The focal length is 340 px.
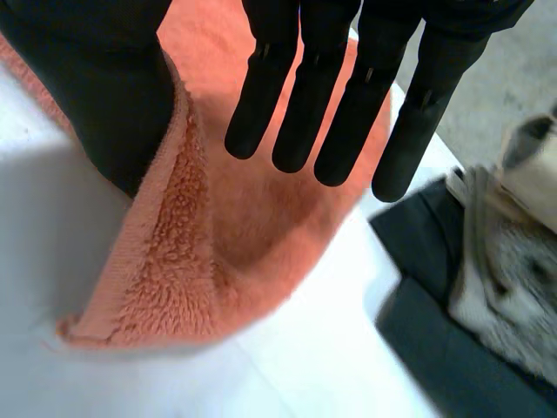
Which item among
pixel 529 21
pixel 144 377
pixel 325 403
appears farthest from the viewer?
pixel 529 21

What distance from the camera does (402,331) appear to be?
0.182 m

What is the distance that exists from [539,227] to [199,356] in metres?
0.173

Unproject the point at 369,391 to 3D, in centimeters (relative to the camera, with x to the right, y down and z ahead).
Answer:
(4.3, 8.5, 15.6)

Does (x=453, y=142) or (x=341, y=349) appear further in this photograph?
(x=453, y=142)

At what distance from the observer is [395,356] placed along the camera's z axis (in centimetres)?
17.8

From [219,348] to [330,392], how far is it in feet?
0.179

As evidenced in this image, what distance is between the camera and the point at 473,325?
0.591ft

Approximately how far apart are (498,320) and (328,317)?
0.301 ft

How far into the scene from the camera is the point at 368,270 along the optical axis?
0.679 feet

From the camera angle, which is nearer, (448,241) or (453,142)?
(448,241)

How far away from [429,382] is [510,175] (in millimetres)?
109

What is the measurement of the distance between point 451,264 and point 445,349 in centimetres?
5.5

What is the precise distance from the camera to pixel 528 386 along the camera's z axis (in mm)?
172

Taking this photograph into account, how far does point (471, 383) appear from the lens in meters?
0.169

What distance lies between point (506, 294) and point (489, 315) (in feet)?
0.047

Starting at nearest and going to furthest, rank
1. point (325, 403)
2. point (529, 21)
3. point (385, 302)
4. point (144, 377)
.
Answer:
1. point (144, 377)
2. point (325, 403)
3. point (385, 302)
4. point (529, 21)

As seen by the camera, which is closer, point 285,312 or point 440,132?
point 285,312

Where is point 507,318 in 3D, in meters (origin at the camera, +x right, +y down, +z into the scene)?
(0.119, 0.057, 0.174)

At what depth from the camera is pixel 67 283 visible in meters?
0.103

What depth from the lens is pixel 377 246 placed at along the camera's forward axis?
22.6cm

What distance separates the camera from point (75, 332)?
97 mm

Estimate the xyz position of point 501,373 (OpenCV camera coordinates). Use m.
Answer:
(0.116, 0.086, 0.174)
